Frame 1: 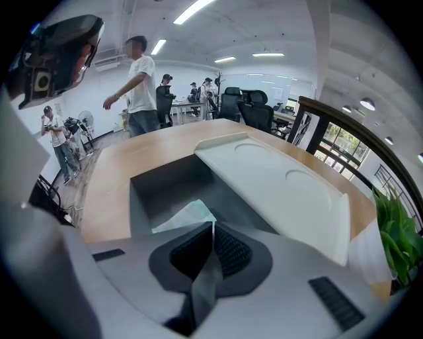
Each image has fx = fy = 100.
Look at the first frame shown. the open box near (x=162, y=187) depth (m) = 0.18
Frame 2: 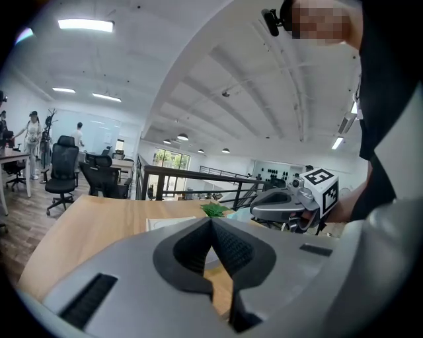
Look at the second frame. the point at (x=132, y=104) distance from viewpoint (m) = 3.50
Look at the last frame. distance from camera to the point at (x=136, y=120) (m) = 4.04
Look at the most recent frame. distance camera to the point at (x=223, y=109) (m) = 3.97
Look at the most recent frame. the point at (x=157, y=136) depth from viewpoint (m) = 6.01
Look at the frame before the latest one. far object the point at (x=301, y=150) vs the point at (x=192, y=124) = point at (x=192, y=124)
